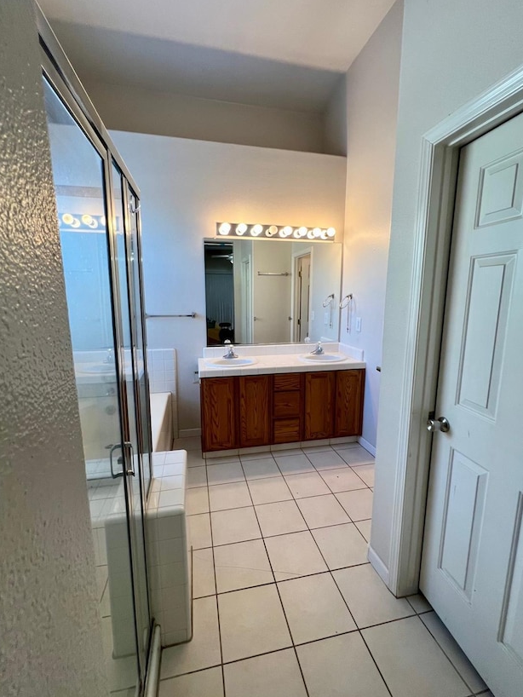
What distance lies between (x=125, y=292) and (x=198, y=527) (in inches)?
62.5

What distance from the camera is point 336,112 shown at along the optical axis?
3.01 m

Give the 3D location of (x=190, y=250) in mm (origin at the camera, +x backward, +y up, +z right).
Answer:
(-2928, 909, -655)

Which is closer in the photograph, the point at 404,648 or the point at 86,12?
the point at 404,648

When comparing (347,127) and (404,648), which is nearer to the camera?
(404,648)

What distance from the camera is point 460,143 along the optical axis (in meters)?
1.16

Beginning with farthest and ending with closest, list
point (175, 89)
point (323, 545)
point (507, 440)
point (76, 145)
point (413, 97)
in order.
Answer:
point (175, 89), point (323, 545), point (413, 97), point (507, 440), point (76, 145)

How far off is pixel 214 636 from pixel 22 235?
1.69 meters

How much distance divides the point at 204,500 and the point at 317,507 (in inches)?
31.0

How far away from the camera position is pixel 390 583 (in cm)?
156

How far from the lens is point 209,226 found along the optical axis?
293cm

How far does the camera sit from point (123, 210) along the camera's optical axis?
113 cm

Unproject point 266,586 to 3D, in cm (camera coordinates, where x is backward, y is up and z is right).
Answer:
(-159, -118, 2)

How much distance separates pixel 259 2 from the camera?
80.5 inches

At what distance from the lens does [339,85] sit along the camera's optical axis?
2.86 metres

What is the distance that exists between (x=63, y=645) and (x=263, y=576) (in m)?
1.49

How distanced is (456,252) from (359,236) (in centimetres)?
175

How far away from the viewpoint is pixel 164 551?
4.13ft

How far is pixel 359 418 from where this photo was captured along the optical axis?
303cm

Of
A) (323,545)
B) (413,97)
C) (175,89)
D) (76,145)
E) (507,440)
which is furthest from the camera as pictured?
(175,89)

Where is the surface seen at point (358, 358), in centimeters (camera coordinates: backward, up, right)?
(-301, -9, 91)

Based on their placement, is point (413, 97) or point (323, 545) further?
point (323, 545)

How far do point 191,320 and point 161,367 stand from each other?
52 centimetres
